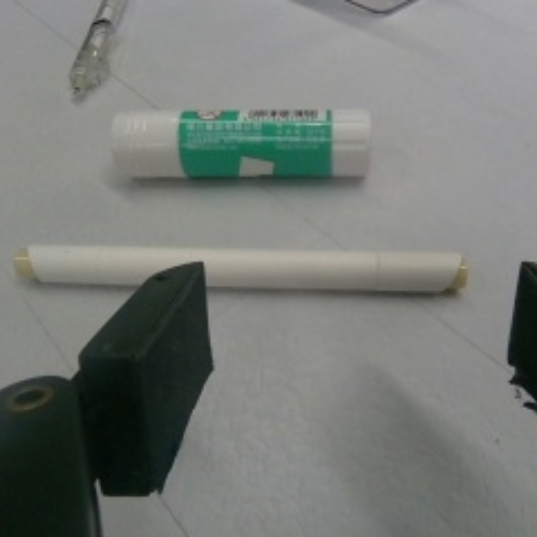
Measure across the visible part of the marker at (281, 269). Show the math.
Physical size: about 14.9 cm
Edge pixels: (14, 264), (466, 273)
Size in pixels = sqrt((466 - 14)^2 + (273 - 264)^2) = 452 px
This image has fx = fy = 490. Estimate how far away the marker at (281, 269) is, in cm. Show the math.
Depth = focal length * physical size / size in pixels = 490 * 14.9 / 452 = 16.2 cm
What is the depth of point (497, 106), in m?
0.23
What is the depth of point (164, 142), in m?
0.18
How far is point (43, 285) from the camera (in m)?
0.17
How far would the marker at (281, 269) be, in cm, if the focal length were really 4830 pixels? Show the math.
Depth = focal length * physical size / size in pixels = 4830 * 14.9 / 452 = 159.2 cm
